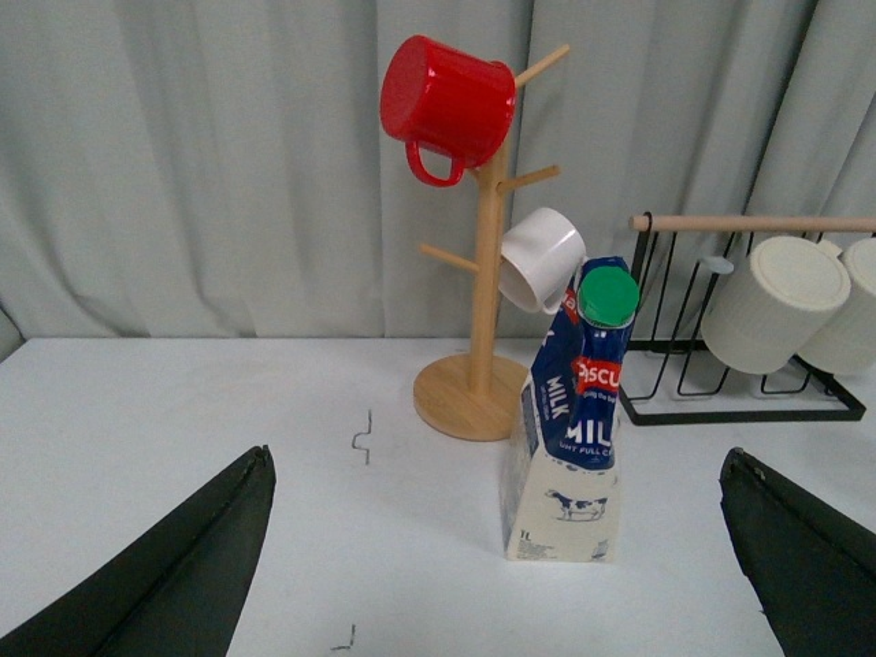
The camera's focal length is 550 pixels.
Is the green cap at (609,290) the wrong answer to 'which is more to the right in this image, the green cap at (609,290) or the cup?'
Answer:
no
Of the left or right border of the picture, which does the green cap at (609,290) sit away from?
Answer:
left
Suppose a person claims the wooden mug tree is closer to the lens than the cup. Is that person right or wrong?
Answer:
wrong
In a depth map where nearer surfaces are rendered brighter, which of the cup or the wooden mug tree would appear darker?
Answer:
the wooden mug tree
